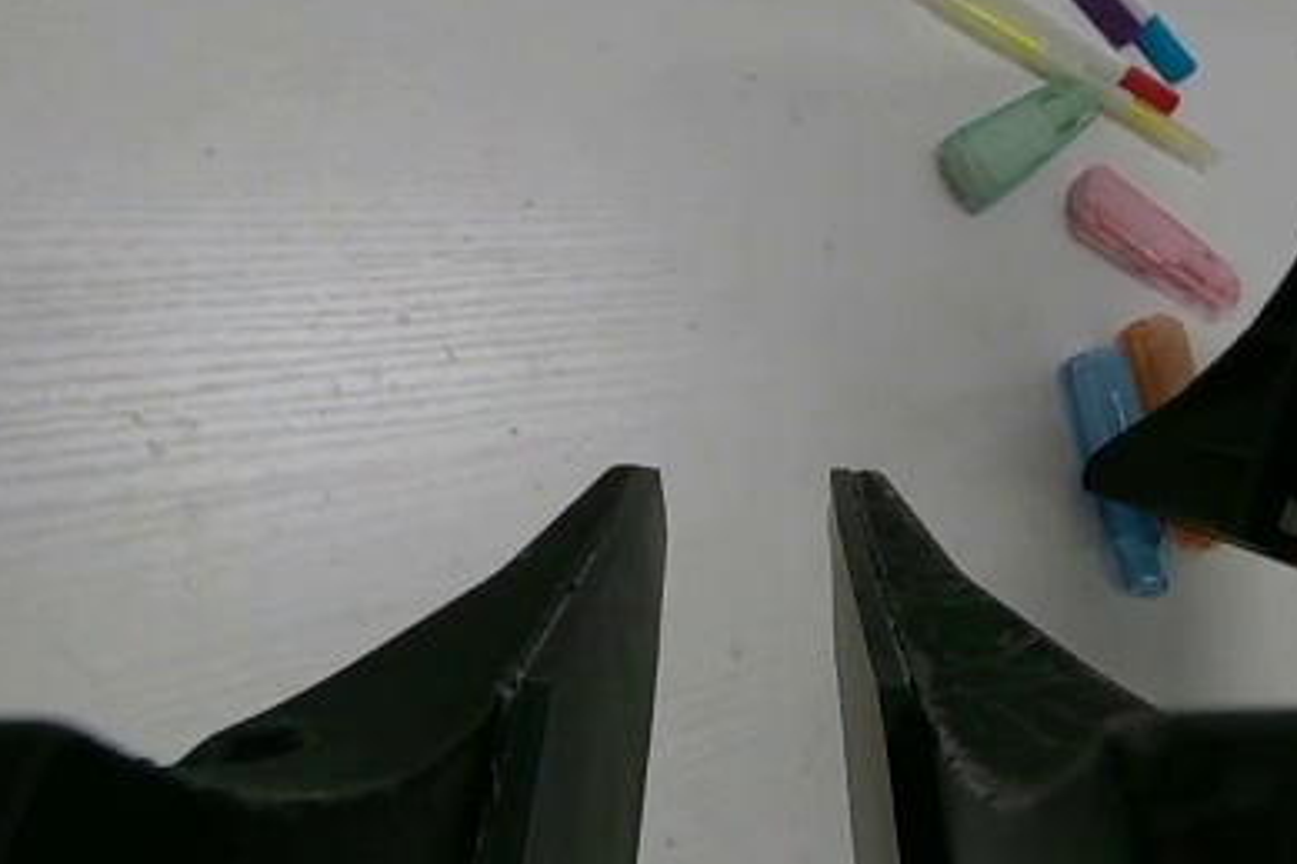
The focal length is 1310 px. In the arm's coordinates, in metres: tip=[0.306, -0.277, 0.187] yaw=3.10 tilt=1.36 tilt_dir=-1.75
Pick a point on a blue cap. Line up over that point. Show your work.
Blue cap: at (1098, 381)
Going straight down, the gripper lands at: (315, 706)
Error right in the picture ≈ 0.238 m
Error up in the picture ≈ 0.127 m
Picture right, in the arm's axes = (cos(yaw), sin(yaw)) = (cos(3.10), sin(3.10)) = (-0.999, 0.042)
Picture up, in the arm's axes = (-sin(yaw), cos(yaw)) = (-0.042, -0.999)
Move = error right × picture right + error up × picture up = 0.238 × (-0.999, 0.042) + 0.127 × (-0.042, -0.999) = (-0.243, -0.117) m
Target = tip + move = (0.306, -0.277) + (-0.243, -0.117) = (0.063, -0.394) m
Length of the move = √((-0.243)² + (-0.117)²) = 0.270 m
Already lined up (within 0.02 m)? 0.270 ≥ 0.02, so no
